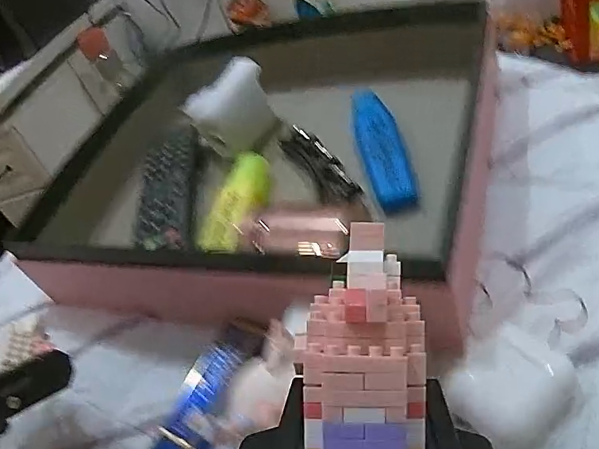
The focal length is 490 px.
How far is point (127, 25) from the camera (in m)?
1.155
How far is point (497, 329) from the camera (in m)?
0.187
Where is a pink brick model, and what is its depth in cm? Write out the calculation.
Pixel: (364, 335)
Edge pixels: (301, 364), (425, 364)
Span in the image = 425 - 301 = 124 px
Physical span ~ 2.6 cm
Depth = focal length * physical span / span in the image = 490 * 2.6 / 124 = 10.3 cm
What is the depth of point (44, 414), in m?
0.235
